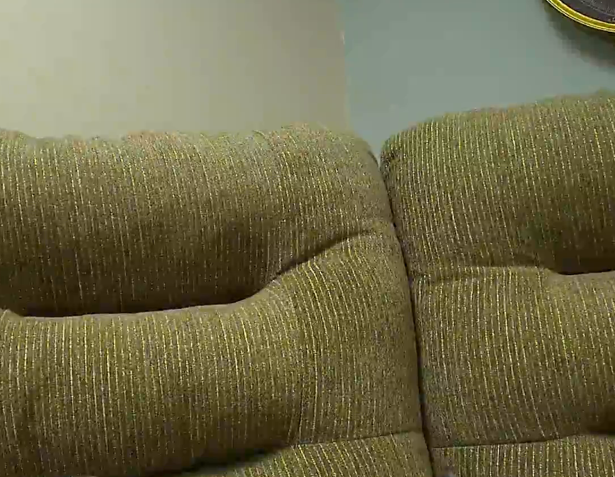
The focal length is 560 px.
### Determine whether pixel (167,87) is located at a distance greater than 200 cm from the camera.
no

### Measured from the camera, is pixel (596,176) farther than pixel (60,44)?
no

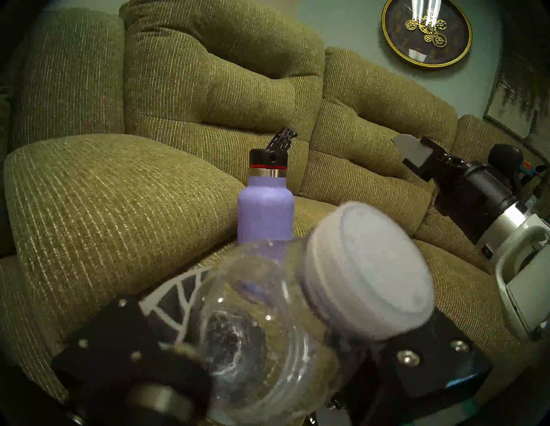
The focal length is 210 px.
### Determine whether pixel (149,116) is located at a distance greater than 20 cm from the camera.
yes

### Measured from the camera, is pixel (305,46) farther than pixel (438,93)?
no

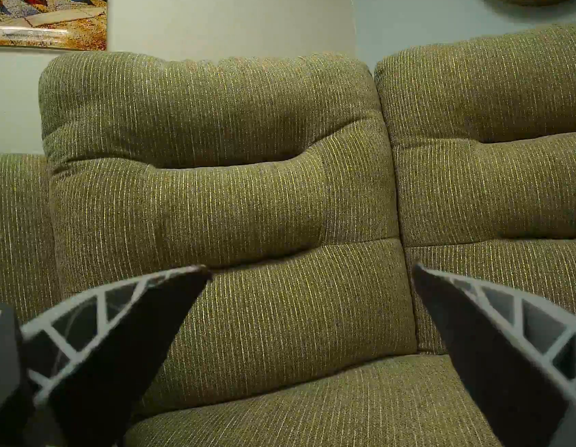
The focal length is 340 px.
### Determine whether pixel (33,170) is located at a distance greater than 32 cm from the camera.
yes

### Measured from the camera, is pixel (378,85) farther than pixel (164,221)?
yes

